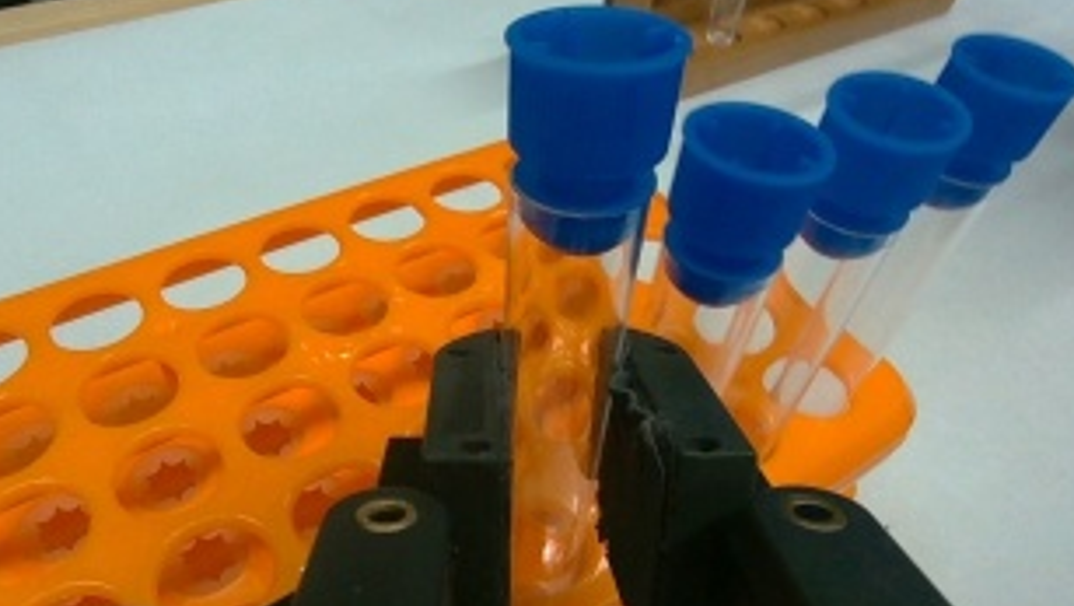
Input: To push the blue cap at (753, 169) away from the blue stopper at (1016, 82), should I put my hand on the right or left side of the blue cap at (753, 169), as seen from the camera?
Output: right
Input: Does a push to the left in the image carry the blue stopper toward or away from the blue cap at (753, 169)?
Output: toward
